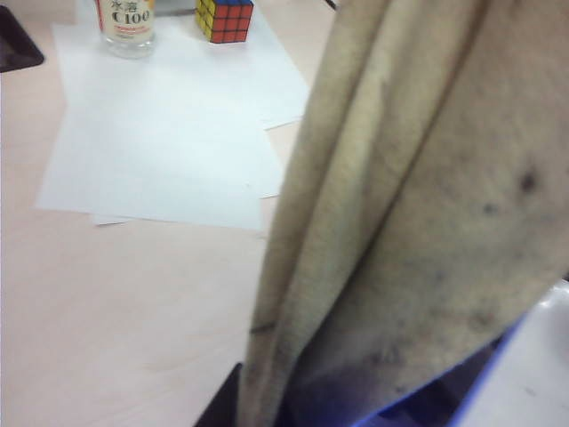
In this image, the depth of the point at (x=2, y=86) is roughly fifteen inches.
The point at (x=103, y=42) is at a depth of eighteen inches.
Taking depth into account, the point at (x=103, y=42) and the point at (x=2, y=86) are five inches apart.
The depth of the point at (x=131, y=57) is eighteen inches.
